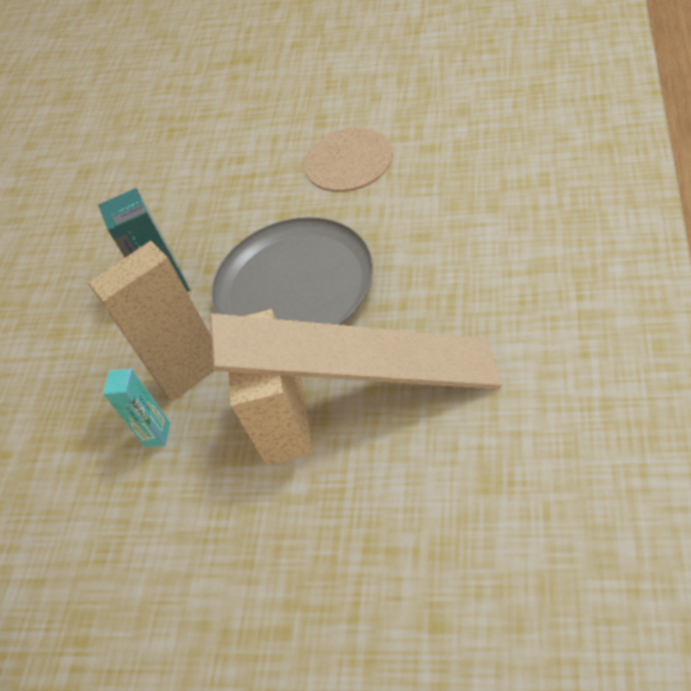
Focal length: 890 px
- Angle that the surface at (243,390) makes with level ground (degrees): 0
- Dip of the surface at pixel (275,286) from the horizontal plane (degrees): 0
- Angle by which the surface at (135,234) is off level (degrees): 90
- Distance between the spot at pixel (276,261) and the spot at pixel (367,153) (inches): 6.0
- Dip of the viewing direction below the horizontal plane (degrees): 52
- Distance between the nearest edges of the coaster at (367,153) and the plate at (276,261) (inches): 1.9
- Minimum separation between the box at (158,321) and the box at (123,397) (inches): 0.8
